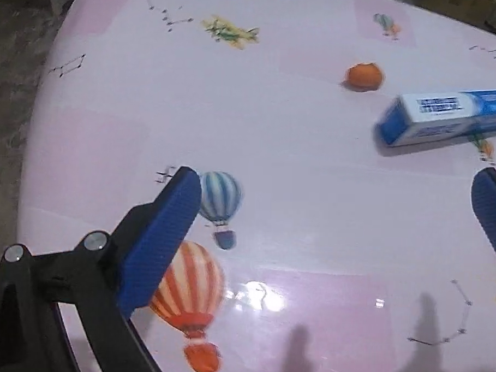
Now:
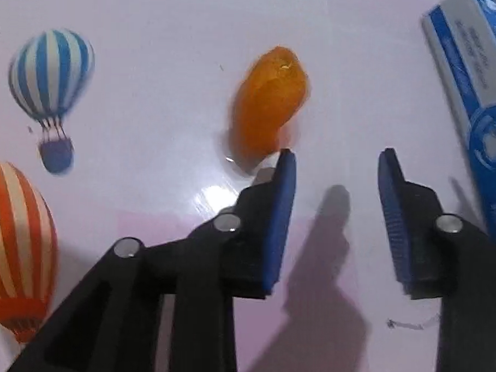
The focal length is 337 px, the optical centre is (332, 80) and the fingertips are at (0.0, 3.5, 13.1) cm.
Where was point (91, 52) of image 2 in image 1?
[240, 185]
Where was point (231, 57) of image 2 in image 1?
[329, 191]
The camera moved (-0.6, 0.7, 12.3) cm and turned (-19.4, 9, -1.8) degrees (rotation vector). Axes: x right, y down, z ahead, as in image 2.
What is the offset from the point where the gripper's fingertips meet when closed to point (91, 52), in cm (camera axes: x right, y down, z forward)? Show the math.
Same point in image 1: (240, 185)
Lens distortion: too large to triangulate
Depth by eye ≈ 11.6 cm
Right of the camera ≈ -10.2 cm
Down from the camera ≈ -1.2 cm
From the fingertips = (right, down, depth) - fingertips = (-10.2, -1.2, 11.6) - (0.0, 3.5, 13.1) = (-10.2, -4.7, -1.5) cm
Between the fingers? no
